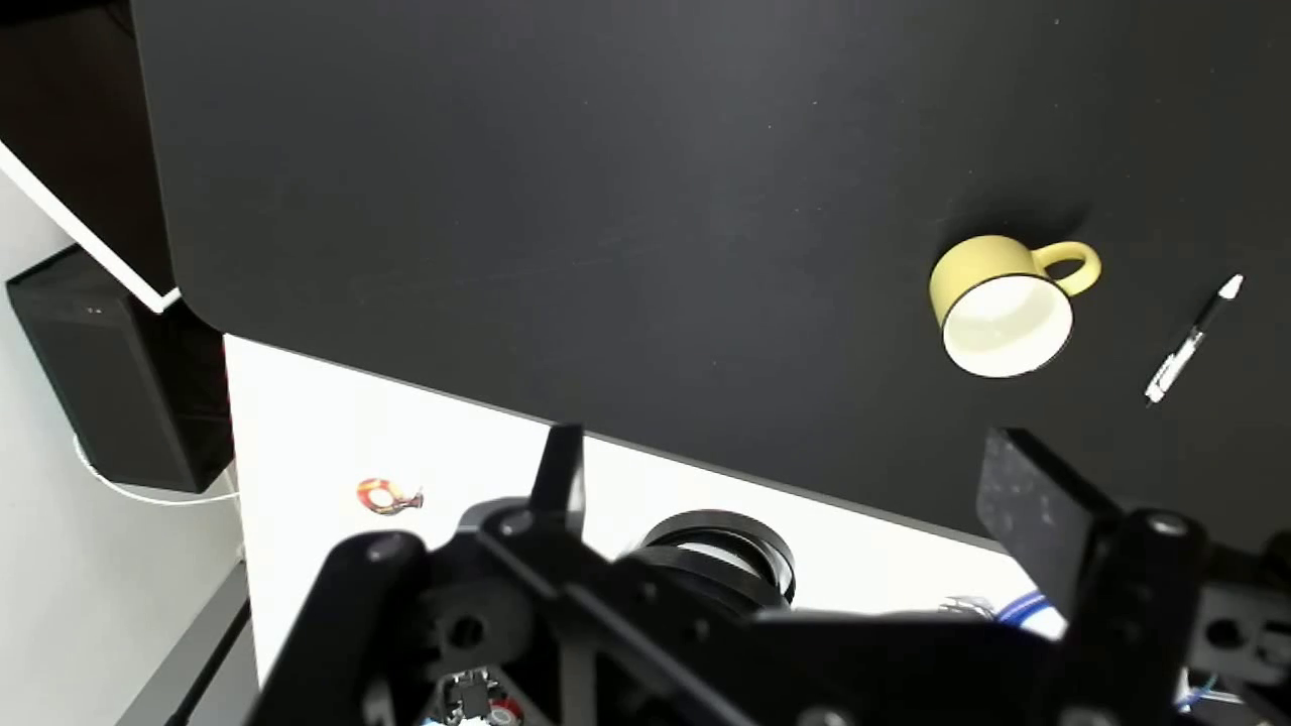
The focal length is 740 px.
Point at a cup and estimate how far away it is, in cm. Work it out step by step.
Position in the image: (1002, 306)
Endpoints: (1007, 376), (1017, 241)
Apparent span = sqrt((1017 - 1007)**2 + (376 - 241)**2) = 135 px
True span ~ 11.1 cm
Distance from the camera = focal length * true span / apparent span = 740 * 11.1 / 135 = 60.8 cm
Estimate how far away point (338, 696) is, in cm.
8.1
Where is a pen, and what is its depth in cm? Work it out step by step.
Position in the image: (1221, 298)
Endpoints: (1148, 400), (1238, 274)
Apparent span = sqrt((1238 - 1148)**2 + (400 - 274)**2) = 155 px
True span ~ 13.2 cm
Distance from the camera = focal length * true span / apparent span = 740 * 13.2 / 155 = 63.0 cm
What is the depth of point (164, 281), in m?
1.10
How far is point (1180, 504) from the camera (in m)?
0.77
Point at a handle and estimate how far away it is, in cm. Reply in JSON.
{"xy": [1064, 250], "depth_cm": 58.9}
